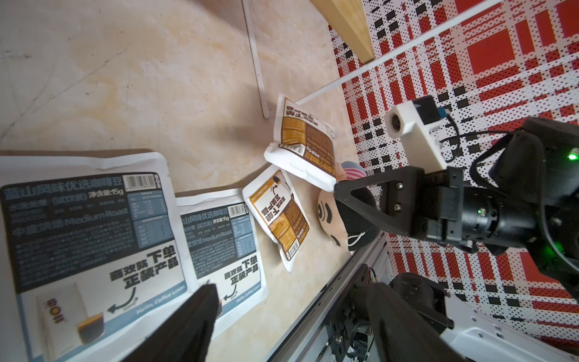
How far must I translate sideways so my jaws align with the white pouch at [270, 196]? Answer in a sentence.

In the left-right direction, the white pouch at [270, 196] is displaced from the claw by 28 millimeters left.

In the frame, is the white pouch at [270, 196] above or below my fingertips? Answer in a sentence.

In the frame, the white pouch at [270, 196] is above the fingertips.

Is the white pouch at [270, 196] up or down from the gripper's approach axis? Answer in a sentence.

To aim directly at the white pouch at [270, 196], the end effector must shift, in its own frame, down.

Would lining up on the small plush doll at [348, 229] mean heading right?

Yes.

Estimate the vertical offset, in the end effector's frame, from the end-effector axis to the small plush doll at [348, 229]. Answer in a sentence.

The up/down offset of the small plush doll at [348, 229] from the tool axis, in the gripper frame, is 119 millimeters down.

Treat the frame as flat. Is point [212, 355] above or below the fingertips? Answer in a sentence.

Point [212, 355] appears below the fingertips in the frame.

